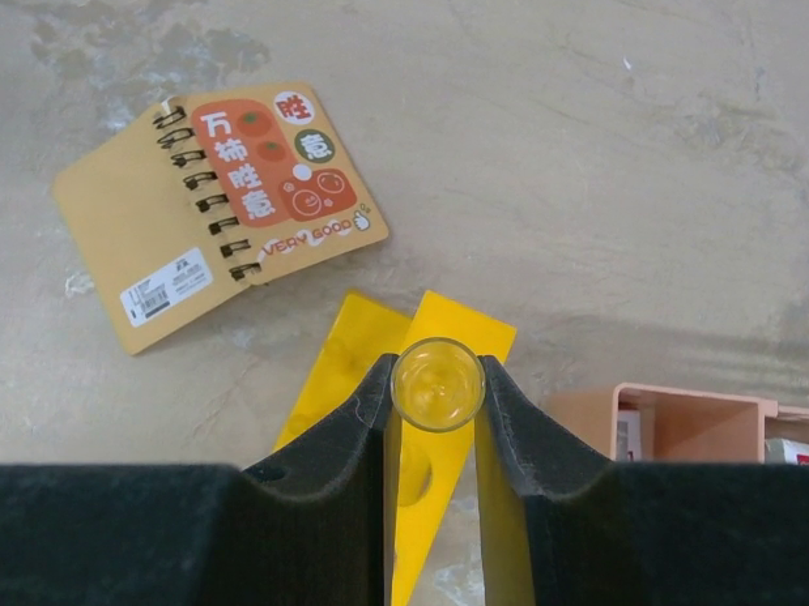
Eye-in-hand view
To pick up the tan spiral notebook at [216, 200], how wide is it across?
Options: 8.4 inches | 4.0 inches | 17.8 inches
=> 4.0 inches
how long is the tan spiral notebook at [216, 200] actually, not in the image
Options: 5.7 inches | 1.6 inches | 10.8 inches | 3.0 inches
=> 5.7 inches
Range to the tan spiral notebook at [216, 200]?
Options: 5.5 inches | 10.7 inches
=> 10.7 inches
